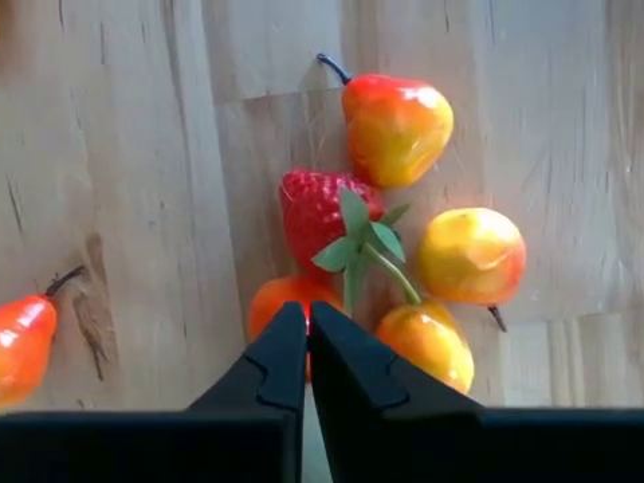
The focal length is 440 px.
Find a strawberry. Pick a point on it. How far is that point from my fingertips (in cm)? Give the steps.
Where the fingertips would meet: at (313, 317), depth: about 10.9 cm
Strawberry: at (313, 226), depth: about 12.5 cm
Forward = object depth - fingertip depth = 12.5 - 10.9 = 1.6 cm
Right of the fingertips: about 0.2 cm
Down from the fingertips: about -2.3 cm
Distance = sqrt(forward^2 + right^2 + down^2) = sqrt(1.6^2 + 0.2^2 + (-2.3)^2) = 2.8 cm
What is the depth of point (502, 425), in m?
0.034
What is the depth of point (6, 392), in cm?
12.9
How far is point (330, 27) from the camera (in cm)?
14.2
